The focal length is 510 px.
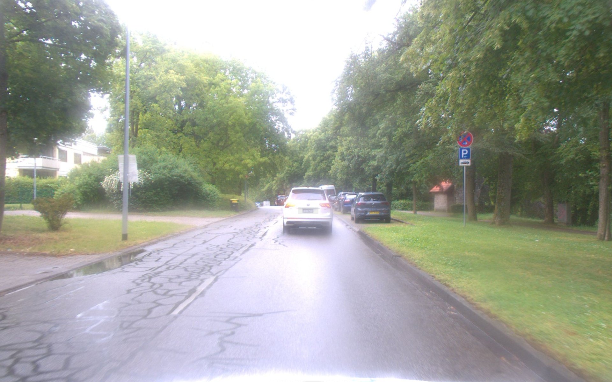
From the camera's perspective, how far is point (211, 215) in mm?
32626

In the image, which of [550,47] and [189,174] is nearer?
[550,47]

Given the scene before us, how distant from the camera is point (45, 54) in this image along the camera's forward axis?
16002mm

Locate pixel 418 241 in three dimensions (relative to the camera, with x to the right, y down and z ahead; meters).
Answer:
(2.81, 1.33, 13.43)

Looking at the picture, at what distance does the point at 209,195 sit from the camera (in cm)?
3792

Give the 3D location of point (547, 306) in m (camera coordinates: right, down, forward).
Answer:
(2.78, 1.33, 6.05)

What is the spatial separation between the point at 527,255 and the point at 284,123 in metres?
35.1

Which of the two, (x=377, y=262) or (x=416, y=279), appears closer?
(x=416, y=279)

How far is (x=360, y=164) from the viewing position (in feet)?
167

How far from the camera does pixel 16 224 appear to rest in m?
19.5

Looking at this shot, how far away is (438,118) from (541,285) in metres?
4.64

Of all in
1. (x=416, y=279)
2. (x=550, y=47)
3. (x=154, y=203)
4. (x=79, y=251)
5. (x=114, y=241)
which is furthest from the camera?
(x=154, y=203)

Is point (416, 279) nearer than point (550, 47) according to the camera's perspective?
No

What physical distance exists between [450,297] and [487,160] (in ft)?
102

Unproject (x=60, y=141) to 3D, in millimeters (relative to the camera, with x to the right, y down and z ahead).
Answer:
(-7904, -1383, 16223)

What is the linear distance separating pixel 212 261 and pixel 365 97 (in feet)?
51.0

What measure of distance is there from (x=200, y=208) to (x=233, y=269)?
28820 millimetres

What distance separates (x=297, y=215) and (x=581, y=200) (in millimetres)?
23137

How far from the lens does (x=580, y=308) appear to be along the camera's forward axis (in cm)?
587

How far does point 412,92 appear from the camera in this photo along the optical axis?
26424mm

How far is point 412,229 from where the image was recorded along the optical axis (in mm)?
18217

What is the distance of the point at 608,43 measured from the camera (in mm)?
7274

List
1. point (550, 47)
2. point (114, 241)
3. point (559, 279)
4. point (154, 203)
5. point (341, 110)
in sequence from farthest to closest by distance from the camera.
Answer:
1. point (154, 203)
2. point (341, 110)
3. point (114, 241)
4. point (559, 279)
5. point (550, 47)
